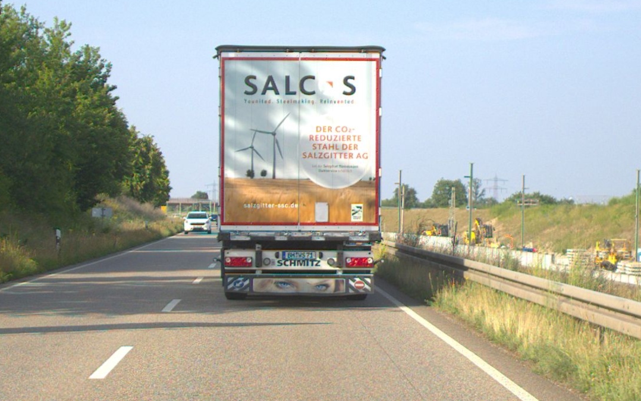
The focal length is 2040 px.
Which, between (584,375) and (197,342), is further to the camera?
(197,342)

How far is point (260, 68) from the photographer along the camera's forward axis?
30.8 m

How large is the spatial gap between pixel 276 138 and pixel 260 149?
0.28 meters

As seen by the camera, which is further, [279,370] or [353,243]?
[353,243]

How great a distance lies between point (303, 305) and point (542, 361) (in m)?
11.2

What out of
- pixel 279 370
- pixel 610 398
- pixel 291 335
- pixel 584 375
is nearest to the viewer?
pixel 610 398

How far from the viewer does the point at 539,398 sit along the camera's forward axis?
16735mm

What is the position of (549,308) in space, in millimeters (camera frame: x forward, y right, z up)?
(24180, 2723, -1273)

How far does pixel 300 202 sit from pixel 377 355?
973 cm

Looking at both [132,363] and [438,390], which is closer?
[438,390]

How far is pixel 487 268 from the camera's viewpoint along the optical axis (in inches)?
1232

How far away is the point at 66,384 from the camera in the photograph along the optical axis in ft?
57.9

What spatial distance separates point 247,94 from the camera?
3082 cm

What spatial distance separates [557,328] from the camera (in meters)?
20.8

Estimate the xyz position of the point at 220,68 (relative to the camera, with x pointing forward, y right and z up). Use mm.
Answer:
(30886, -1513, 1989)

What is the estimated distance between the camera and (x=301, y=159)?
30871mm

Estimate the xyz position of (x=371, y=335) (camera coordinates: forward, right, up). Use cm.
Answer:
(2476, 63, -163)

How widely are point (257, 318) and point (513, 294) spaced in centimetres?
374

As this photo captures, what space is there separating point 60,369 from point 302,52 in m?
12.6

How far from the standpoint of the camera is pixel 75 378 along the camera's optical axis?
18.5 meters

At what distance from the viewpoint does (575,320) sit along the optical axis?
2153 cm

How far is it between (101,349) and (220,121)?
922 cm

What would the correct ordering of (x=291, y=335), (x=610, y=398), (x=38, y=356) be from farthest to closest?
(x=291, y=335), (x=38, y=356), (x=610, y=398)
